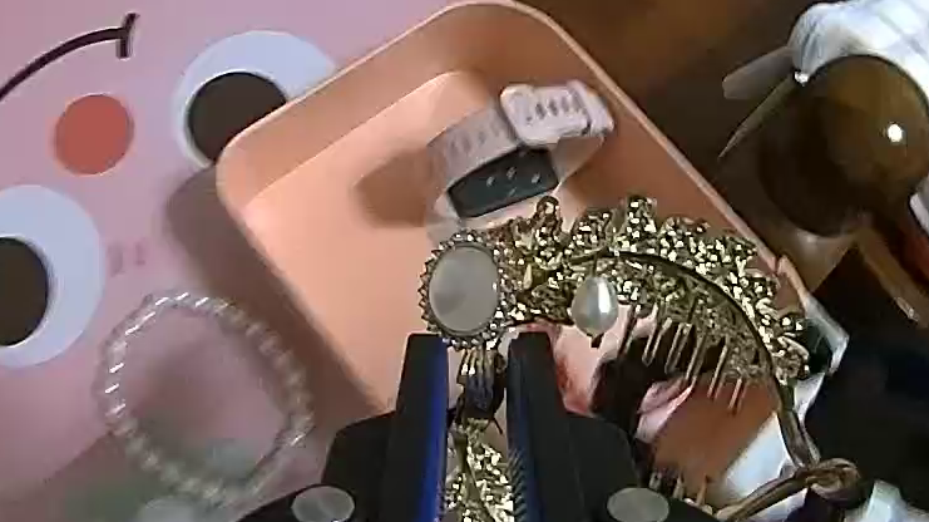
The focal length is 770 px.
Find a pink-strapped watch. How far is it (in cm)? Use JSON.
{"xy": [477, 154], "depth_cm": 23.6}
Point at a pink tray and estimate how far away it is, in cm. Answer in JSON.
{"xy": [324, 182], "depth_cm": 27.8}
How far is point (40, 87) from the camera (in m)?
0.279
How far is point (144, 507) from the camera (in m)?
0.224
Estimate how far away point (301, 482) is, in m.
0.236
